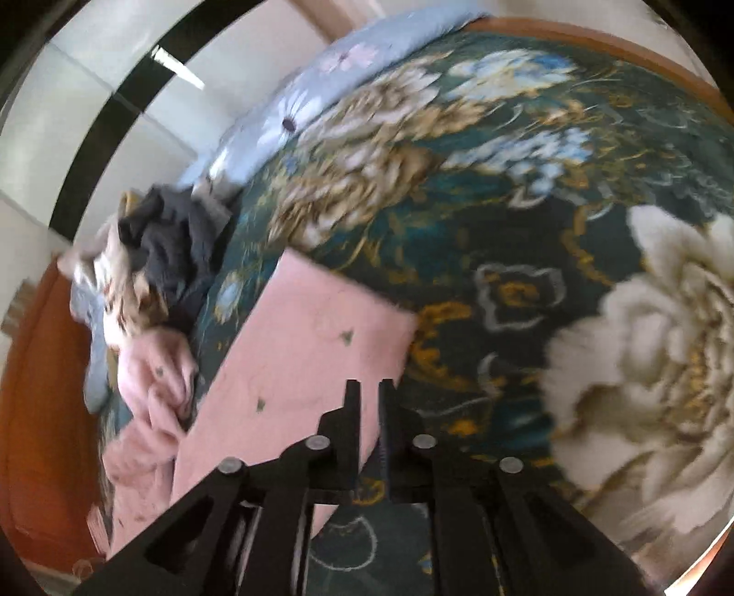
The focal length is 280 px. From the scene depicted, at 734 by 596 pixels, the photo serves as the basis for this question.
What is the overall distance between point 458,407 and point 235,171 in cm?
58.8

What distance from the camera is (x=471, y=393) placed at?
0.468 feet

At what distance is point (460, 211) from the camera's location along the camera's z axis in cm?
19.3

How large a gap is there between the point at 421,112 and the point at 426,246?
0.23 meters

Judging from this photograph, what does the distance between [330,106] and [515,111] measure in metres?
0.40

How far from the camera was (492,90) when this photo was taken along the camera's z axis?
0.23m

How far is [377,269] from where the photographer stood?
213 millimetres

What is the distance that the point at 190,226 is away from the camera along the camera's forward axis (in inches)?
13.96

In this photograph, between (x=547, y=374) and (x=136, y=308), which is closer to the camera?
(x=547, y=374)

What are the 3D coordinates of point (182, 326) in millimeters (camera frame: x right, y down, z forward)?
(-293, 18, 382)

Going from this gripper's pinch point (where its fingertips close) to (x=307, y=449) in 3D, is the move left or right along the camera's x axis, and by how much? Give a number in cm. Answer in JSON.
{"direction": "left", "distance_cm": 1.8}

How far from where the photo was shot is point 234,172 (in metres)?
0.49

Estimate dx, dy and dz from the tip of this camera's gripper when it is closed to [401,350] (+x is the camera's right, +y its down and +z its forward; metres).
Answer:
(0.021, -0.015, 0.045)

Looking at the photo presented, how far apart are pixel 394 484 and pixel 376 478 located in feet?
0.33

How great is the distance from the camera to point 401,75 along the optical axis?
0.37 metres

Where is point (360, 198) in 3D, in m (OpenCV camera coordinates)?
(-0.005, -0.117, 0.265)

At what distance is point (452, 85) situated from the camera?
0.899 ft

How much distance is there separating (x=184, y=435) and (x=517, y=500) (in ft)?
1.17

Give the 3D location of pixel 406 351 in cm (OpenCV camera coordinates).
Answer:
(2.5, 2.3, 17.3)

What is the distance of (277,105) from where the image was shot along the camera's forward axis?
48.4cm

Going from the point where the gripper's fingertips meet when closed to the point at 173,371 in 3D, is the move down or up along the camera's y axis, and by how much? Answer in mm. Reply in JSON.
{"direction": "down", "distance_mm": 35}

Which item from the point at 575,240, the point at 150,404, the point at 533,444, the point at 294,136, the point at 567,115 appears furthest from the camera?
the point at 294,136

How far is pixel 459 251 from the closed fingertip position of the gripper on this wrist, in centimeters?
11.4

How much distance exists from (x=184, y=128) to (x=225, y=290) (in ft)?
5.07

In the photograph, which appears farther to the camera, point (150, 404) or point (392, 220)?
point (150, 404)

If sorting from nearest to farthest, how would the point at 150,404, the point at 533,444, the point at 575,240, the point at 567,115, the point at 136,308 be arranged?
the point at 533,444 → the point at 575,240 → the point at 567,115 → the point at 150,404 → the point at 136,308

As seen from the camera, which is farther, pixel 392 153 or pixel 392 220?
pixel 392 153
